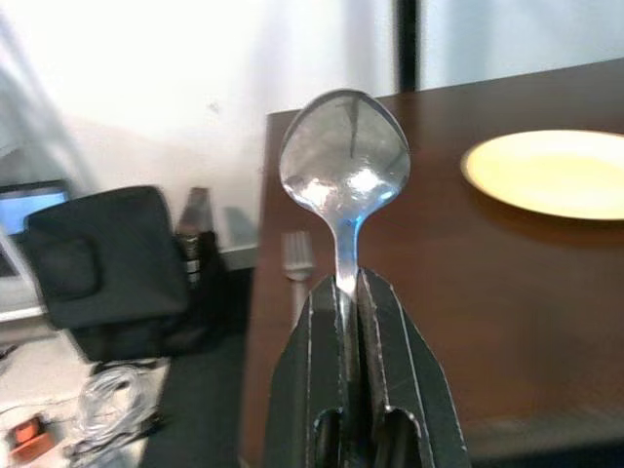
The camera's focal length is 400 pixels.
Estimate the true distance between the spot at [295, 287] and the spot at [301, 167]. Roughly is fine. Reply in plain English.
Best guess: 21 cm.
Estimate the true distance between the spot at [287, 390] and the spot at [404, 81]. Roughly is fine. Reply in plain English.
Best guess: 89 cm.
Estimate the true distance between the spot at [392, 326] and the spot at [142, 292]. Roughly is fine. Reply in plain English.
Best guess: 97 cm.
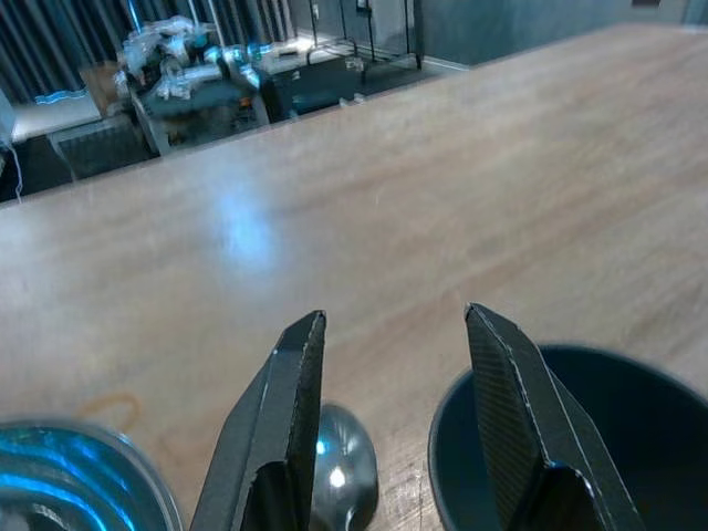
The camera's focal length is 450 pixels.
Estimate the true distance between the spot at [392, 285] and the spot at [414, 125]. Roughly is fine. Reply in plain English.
Best guess: 32 cm.
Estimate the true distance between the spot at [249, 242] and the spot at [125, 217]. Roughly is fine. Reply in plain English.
Best guess: 16 cm.
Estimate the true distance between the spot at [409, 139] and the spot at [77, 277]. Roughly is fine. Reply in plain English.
Best guess: 36 cm.
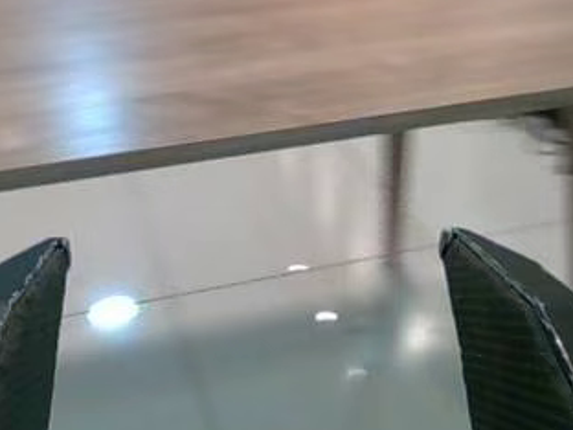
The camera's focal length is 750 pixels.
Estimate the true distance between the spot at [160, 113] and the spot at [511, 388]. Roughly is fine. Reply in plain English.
Best guess: 42 cm.
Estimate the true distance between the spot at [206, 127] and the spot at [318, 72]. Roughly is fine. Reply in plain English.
Best guess: 12 cm.
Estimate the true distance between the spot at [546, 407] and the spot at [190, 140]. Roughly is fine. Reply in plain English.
Best guess: 39 cm.
